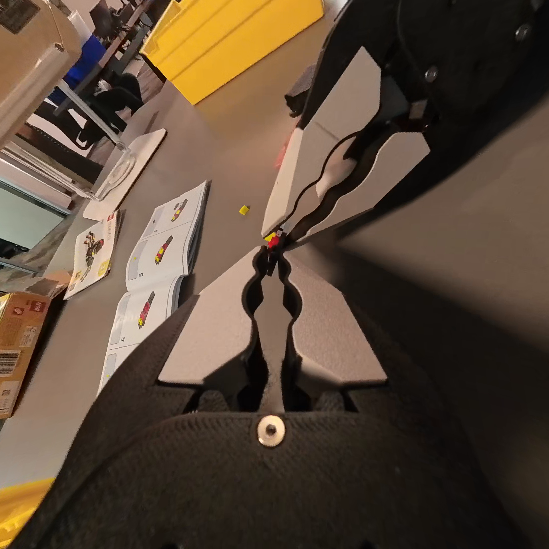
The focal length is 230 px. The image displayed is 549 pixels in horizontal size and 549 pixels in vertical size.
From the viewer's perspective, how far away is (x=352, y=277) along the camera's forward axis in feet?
0.50

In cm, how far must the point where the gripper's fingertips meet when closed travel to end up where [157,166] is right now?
38.3

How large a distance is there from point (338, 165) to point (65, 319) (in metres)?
0.42

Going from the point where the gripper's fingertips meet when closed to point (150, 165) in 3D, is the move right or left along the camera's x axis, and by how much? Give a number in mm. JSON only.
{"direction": "left", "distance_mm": 235}

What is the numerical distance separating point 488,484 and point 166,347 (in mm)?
135

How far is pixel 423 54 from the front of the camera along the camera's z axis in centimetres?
10.4

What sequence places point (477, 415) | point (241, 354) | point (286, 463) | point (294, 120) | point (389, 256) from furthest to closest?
point (294, 120), point (389, 256), point (477, 415), point (241, 354), point (286, 463)

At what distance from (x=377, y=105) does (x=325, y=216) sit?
5.9 cm

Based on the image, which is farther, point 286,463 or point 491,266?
point 491,266

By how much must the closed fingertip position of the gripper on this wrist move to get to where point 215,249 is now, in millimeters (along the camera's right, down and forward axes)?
(-60, -10, 84)

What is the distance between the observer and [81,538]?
3.7cm

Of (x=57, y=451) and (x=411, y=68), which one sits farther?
(x=57, y=451)

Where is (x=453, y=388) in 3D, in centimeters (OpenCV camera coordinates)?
(8.4, 5.3, 10.8)

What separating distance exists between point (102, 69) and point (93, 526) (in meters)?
2.70

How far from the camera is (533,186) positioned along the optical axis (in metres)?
0.12

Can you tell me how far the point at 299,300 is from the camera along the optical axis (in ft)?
0.31

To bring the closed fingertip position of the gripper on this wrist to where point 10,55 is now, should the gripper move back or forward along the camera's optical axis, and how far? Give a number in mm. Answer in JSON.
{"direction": "forward", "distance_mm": 193}

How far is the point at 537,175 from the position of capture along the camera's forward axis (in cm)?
12.6

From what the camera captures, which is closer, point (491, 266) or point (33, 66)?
point (491, 266)

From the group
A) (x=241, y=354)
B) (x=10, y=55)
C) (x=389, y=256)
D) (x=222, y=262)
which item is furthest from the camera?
(x=10, y=55)

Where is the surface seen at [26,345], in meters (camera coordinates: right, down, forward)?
(-0.344, 0.098, 0.319)

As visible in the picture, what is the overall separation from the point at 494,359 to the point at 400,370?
7.5cm

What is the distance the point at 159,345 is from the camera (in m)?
0.07

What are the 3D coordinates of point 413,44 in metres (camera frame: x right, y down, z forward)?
(0.061, -0.102, 0.102)

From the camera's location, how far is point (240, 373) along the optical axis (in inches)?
2.72

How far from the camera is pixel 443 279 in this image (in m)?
0.13

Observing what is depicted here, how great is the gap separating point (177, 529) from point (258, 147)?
0.31 m
